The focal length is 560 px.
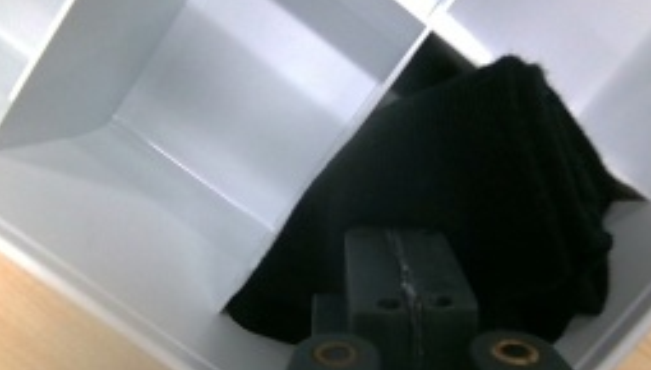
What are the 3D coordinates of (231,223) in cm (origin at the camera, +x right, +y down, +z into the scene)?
(-2.8, 1.2, 16.6)

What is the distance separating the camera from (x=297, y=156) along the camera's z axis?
0.17 meters

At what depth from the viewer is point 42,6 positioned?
0.17 meters

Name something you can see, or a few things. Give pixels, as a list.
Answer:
- black cloth (514, 156)

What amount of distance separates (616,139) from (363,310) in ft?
0.35

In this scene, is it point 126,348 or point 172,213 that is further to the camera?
point 126,348

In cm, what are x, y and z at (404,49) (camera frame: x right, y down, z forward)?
(2.3, -3.9, 16.6)

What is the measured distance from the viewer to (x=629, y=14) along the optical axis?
161 millimetres

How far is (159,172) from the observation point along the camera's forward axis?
0.17m

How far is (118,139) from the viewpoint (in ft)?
0.56

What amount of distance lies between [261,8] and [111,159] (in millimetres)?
61

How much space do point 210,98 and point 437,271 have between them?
0.351 feet

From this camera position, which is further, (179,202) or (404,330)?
(179,202)

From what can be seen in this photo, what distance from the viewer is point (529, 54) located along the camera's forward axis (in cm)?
16.5

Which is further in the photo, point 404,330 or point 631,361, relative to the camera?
point 631,361

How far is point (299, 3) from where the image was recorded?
16.6 cm

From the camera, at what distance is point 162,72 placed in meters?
0.17
